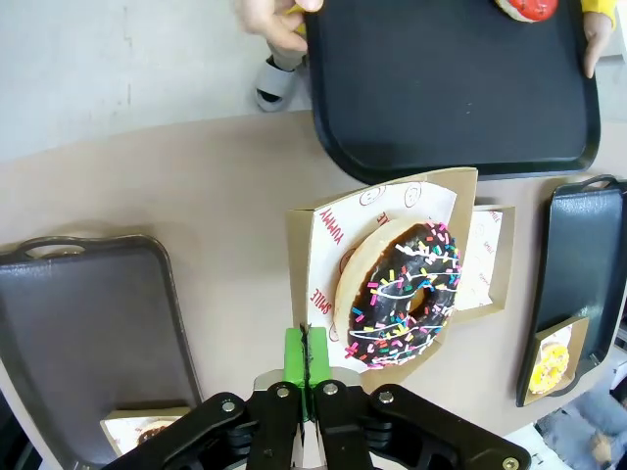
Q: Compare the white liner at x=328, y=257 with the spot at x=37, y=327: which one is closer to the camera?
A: white liner at x=328, y=257
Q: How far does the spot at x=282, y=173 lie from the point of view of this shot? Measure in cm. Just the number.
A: 36.0
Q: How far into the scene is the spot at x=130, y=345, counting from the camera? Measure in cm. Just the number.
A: 36.8
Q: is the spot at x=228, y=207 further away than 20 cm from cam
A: yes
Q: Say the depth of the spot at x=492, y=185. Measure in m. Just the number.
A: 0.410
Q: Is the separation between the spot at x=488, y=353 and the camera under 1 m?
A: yes
